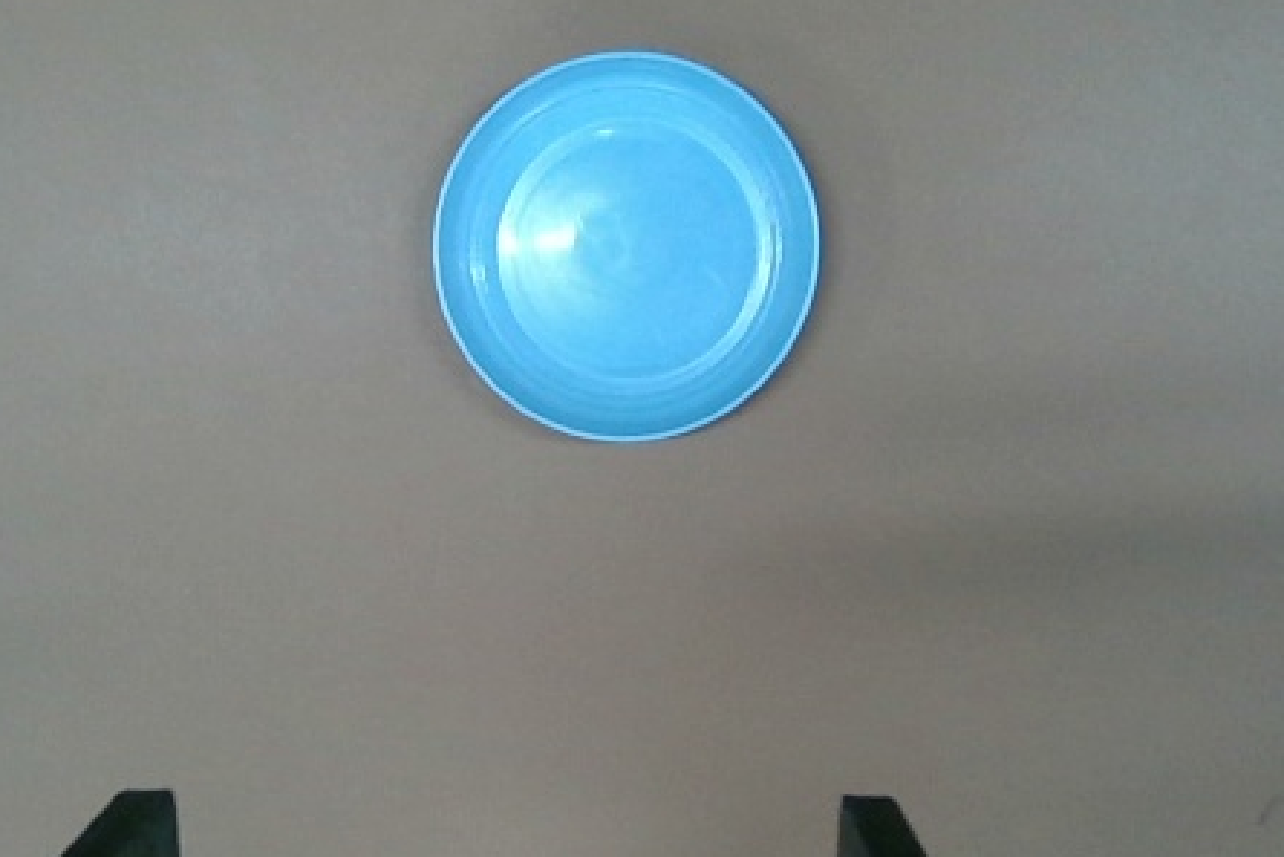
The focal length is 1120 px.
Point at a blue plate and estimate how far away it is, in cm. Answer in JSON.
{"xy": [630, 214], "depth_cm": 59.1}
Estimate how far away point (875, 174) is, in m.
0.586
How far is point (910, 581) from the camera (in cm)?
61.2
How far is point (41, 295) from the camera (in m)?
0.622
